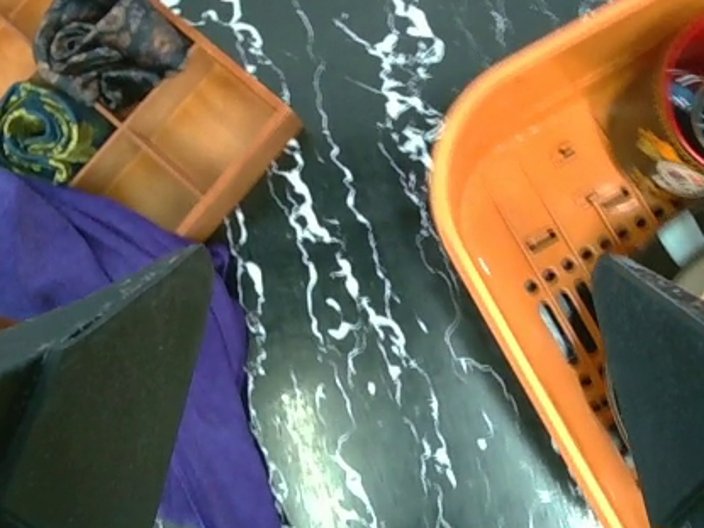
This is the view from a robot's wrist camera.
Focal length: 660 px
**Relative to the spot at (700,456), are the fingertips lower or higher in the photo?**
Higher

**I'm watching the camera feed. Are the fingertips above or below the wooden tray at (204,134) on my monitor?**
Below

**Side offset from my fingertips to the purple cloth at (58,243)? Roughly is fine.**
23 centimeters left

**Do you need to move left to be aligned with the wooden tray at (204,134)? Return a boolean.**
True

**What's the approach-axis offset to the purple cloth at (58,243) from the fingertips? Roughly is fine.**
17 centimeters

